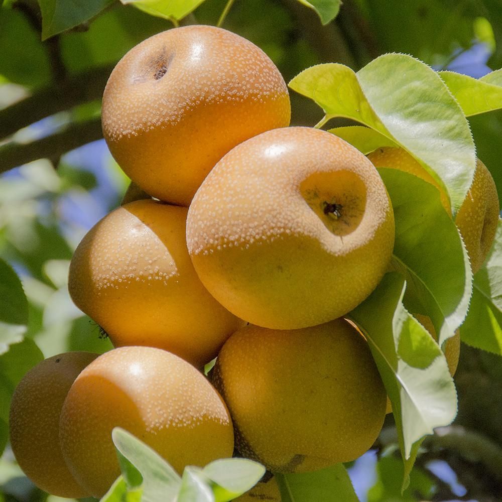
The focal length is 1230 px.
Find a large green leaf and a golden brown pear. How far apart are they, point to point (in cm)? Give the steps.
Large green leaf: pixel (407, 365), depth ≈ 43.5 cm
Golden brown pear: pixel (290, 229), depth ≈ 43.3 cm
Difference across the image ≈ 6.3 cm
Depth difference = 43.5 − 43.3 = 0.2 cm
Straight-line distance = √(difference across the image² + depth difference²) = √(6.3² + 0.2²) = 6.3 cm
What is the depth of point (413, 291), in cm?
47.1
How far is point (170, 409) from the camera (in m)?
0.44
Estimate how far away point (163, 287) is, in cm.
46.8
